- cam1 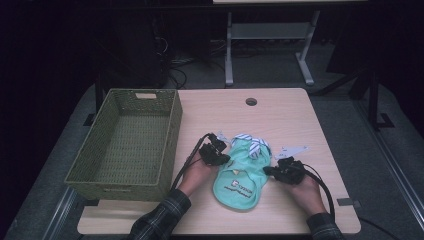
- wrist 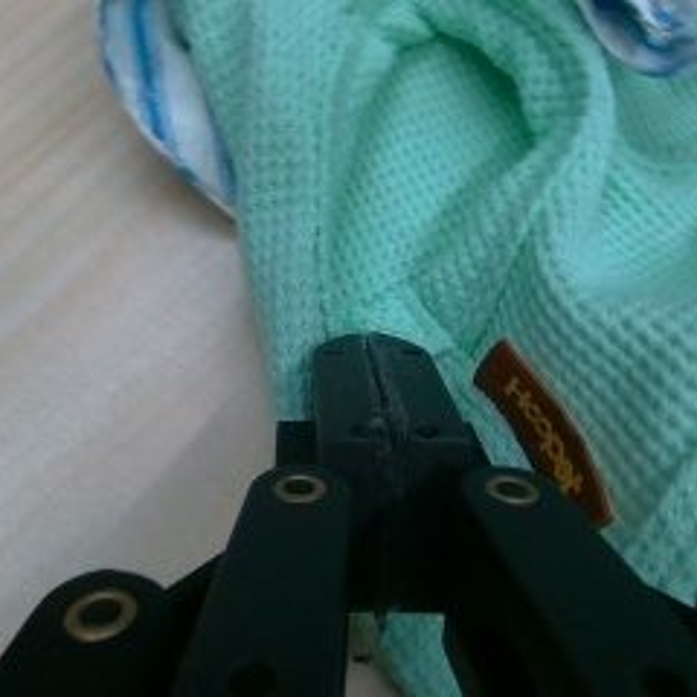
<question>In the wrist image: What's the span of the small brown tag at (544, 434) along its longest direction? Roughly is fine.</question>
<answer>It measures roughly 29 millimetres.</answer>
